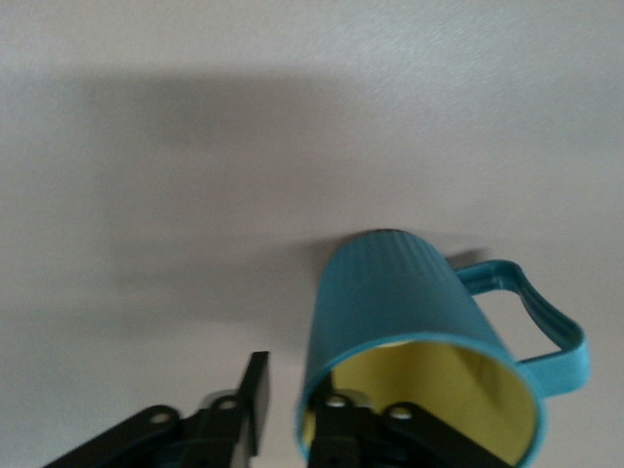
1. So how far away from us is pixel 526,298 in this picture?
0.178 meters
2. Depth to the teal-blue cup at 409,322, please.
0.122 meters
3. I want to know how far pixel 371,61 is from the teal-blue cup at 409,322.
0.116 meters
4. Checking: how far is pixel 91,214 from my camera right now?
0.193 meters
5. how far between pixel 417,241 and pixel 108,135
0.160 meters
